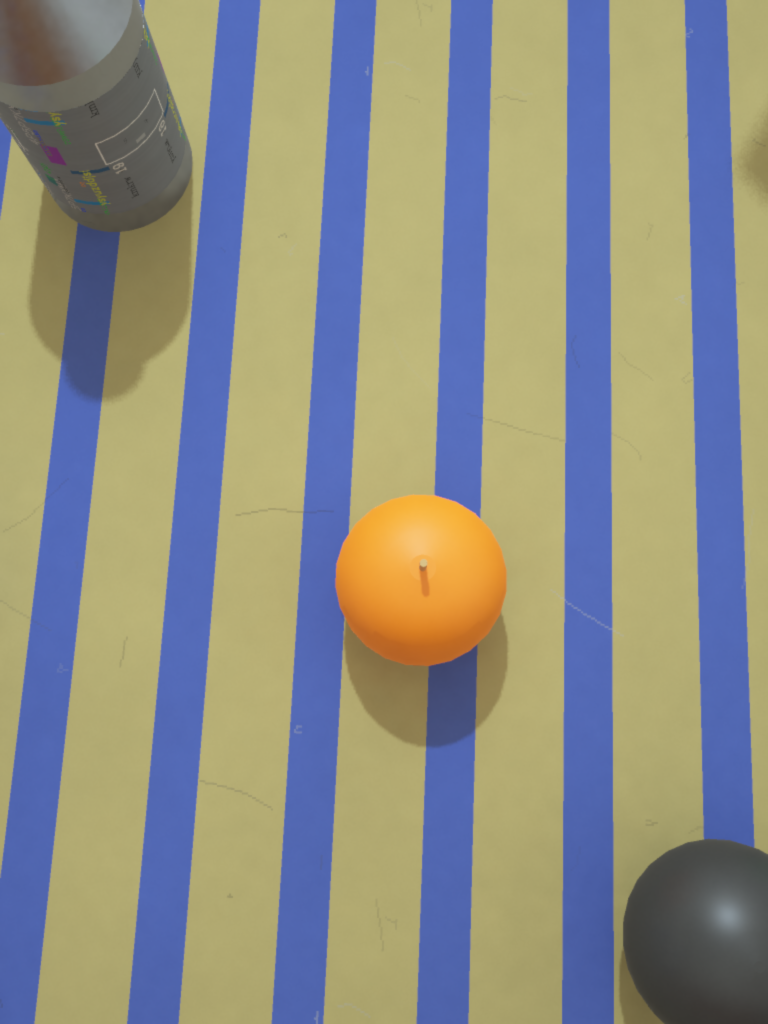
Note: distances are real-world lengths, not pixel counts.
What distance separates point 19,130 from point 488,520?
0.223 metres

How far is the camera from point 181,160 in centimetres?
40.2

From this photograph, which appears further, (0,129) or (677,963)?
(0,129)

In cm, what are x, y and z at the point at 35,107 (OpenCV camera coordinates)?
(-11.7, -13.6, 32.9)

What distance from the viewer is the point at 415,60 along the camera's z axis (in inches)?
16.86

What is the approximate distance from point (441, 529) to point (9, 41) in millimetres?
207

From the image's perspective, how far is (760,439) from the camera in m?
0.391

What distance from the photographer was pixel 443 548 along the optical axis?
327mm

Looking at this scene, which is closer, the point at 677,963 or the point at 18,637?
the point at 677,963

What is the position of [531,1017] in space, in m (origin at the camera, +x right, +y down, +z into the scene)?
(0.052, 0.179, 0.348)

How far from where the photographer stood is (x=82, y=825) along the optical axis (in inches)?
14.30

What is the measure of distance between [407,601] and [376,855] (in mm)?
103

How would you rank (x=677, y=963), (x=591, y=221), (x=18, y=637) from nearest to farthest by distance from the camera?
1. (x=677, y=963)
2. (x=18, y=637)
3. (x=591, y=221)

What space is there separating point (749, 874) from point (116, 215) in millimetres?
337

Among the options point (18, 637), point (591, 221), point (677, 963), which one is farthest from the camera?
point (591, 221)

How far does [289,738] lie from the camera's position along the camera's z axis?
0.369 meters

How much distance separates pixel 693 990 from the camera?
29.5 cm

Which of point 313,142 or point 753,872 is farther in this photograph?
point 313,142

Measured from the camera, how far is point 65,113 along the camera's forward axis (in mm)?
333

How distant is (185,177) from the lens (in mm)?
412

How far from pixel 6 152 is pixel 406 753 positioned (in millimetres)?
303

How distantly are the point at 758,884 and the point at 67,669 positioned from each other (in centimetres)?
25.4

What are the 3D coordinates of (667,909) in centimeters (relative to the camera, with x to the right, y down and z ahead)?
(8.9, 12.4, 30.7)
